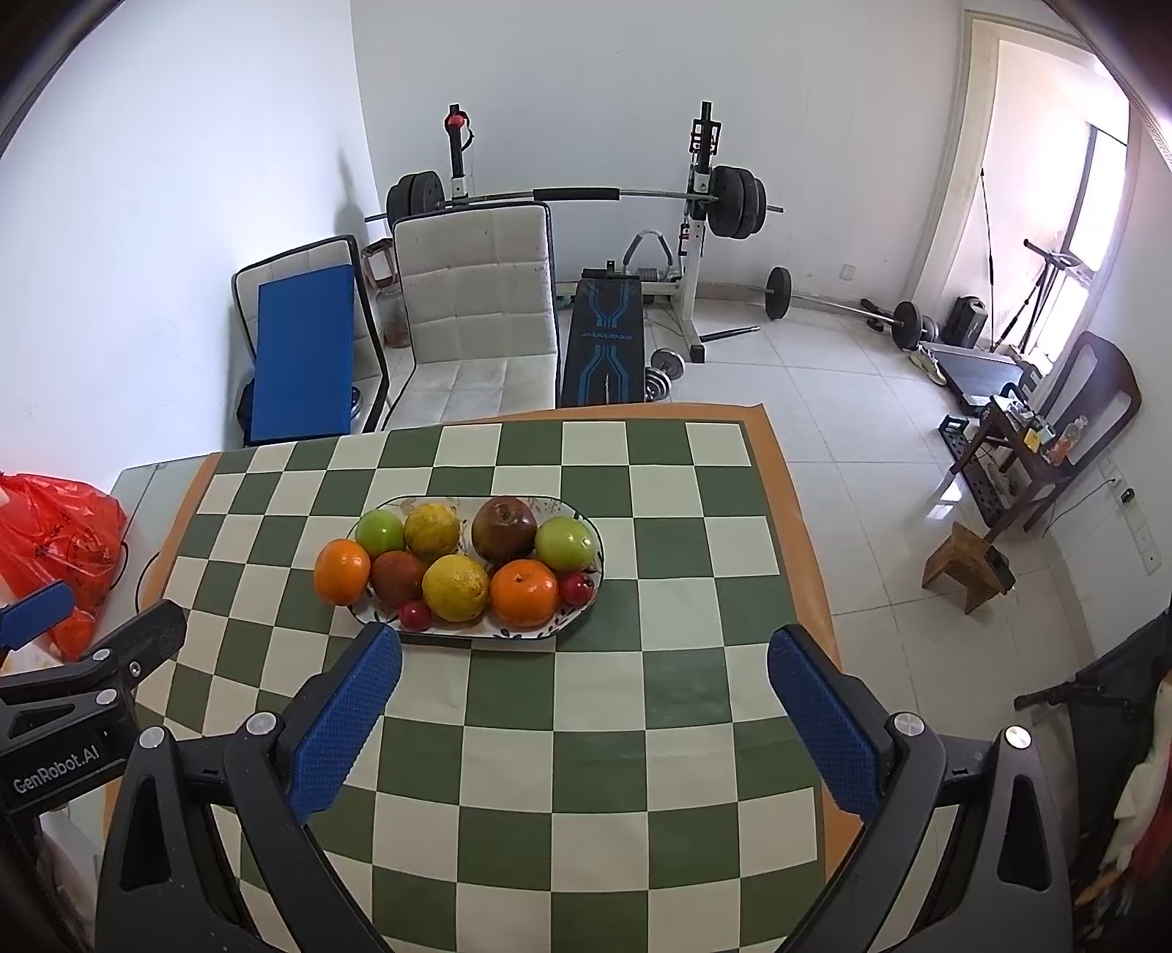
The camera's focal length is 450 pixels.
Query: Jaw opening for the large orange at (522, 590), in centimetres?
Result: roughly 5.9 centimetres
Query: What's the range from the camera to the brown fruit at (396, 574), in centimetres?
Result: About 38.0 centimetres.
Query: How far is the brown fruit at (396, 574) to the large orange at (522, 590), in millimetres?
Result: I get 118 millimetres.
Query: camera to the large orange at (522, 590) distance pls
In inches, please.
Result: That's 14.8 inches.
